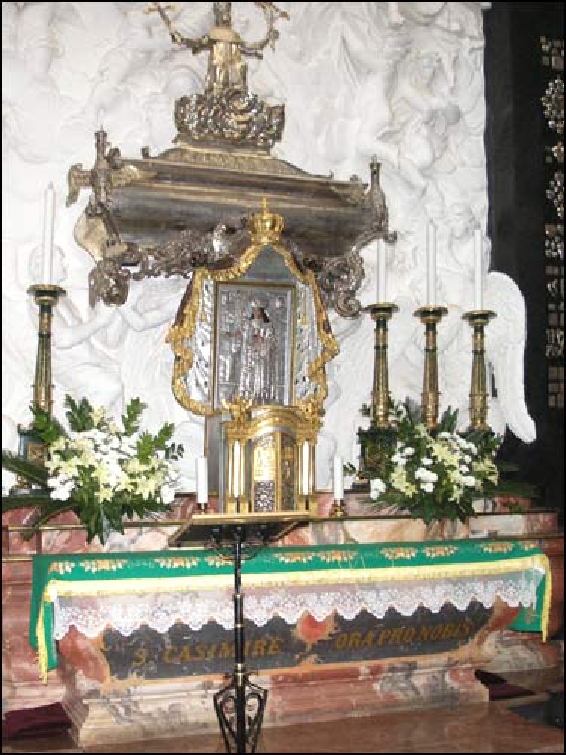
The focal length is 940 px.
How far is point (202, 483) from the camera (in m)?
4.312
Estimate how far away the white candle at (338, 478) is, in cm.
530.1
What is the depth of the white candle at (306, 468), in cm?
532.0
